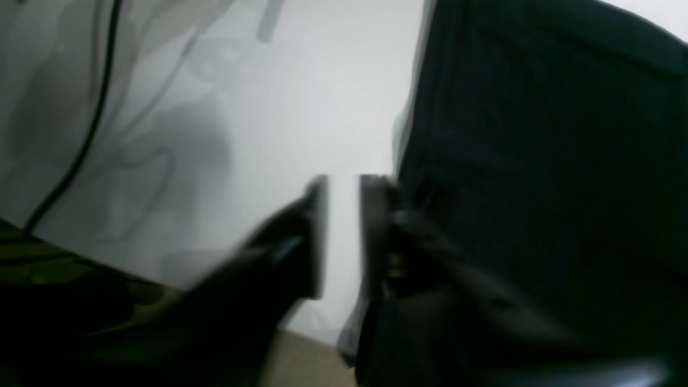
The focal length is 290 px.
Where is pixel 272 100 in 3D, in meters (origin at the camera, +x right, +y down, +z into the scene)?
(-0.058, -0.072, 0.219)

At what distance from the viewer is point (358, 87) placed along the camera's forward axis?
0.710 ft

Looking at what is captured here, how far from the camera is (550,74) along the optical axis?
0.206 m

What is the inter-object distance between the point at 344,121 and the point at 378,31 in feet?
0.240

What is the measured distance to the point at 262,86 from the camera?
220 millimetres

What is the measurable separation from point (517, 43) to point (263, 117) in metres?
0.190

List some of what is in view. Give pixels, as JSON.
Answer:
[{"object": "shirt", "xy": [537, 162]}]

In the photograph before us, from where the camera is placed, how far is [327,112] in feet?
0.711

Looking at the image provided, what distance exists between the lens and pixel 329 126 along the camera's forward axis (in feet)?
0.709

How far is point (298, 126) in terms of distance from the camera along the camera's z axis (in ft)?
0.713

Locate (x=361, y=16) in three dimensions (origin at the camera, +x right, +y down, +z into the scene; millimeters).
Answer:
(9, -136, 220)

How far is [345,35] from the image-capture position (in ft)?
0.719

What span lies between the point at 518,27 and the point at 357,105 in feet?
0.411

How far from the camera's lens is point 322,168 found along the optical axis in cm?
21.4

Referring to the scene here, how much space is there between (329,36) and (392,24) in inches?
1.90
